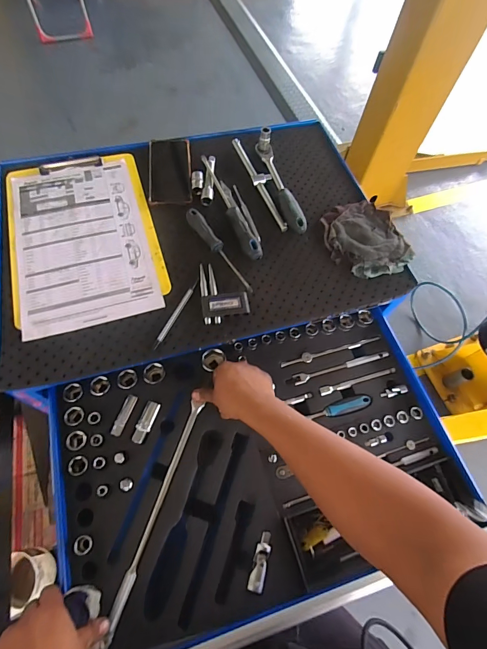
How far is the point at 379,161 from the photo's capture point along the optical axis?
1803 mm

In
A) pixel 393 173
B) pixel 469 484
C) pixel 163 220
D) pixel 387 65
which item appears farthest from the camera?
pixel 393 173

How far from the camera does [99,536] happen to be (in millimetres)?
476

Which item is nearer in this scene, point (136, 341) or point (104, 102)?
point (136, 341)

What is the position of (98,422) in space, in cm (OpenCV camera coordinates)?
(-22.6, 15.2, 54.0)

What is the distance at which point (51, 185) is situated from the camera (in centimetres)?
64.0

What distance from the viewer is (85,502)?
498 mm

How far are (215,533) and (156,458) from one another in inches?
5.38

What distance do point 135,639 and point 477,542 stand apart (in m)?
0.421

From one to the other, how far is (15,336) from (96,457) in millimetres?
214

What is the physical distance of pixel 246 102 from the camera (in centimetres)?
232.3

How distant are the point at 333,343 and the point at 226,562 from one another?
385 mm

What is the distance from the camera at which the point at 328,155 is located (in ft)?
2.436

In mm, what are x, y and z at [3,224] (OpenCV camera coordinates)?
(-416, -173, 600)

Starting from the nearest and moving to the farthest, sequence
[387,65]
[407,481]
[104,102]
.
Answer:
[407,481]
[387,65]
[104,102]

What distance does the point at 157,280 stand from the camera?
572 mm

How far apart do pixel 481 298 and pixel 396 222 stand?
584mm

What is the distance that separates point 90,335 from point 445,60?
1.754 m

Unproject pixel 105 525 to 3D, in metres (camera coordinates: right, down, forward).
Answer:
(-0.193, 0.280, 0.483)

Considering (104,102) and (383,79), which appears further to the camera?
(104,102)

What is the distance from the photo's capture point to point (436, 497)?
31.2 cm

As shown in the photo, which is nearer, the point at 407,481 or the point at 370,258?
the point at 407,481

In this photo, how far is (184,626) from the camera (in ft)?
1.460
